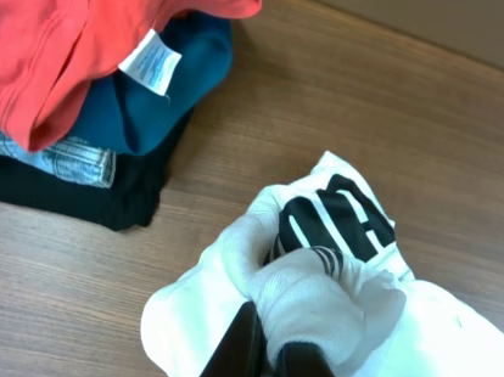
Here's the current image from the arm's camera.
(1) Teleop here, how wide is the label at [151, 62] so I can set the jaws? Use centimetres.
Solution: Approximately 3.2 cm
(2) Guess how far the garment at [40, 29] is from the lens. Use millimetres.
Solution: Approximately 253 mm
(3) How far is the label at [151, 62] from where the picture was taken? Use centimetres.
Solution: Approximately 27.6 cm
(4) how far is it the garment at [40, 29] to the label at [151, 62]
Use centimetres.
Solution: Approximately 7.1 cm
